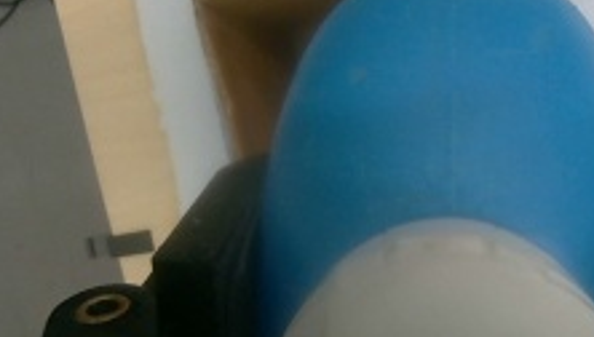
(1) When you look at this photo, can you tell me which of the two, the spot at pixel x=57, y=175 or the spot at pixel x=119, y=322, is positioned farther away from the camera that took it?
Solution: the spot at pixel x=57, y=175
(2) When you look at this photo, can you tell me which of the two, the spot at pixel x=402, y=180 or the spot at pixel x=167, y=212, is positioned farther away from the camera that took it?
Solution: the spot at pixel x=167, y=212
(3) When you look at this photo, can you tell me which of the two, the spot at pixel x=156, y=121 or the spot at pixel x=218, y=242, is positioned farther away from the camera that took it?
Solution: the spot at pixel x=156, y=121
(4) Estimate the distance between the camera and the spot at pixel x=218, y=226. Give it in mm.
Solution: 82 millimetres
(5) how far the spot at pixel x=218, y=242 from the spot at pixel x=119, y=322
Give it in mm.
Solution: 15 millimetres
